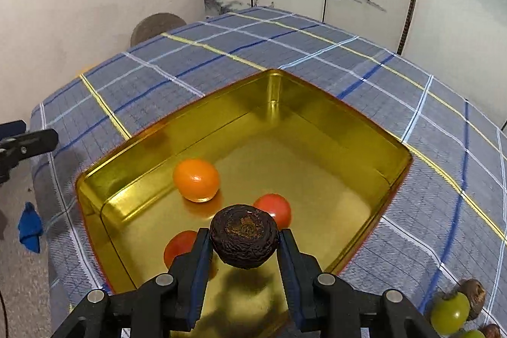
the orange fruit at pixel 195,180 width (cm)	3.8
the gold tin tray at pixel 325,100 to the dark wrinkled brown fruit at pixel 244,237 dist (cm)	17.0
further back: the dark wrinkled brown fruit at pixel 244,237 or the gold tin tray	gold tin tray
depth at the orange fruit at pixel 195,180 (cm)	17.5
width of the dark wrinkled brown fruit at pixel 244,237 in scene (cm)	3.2
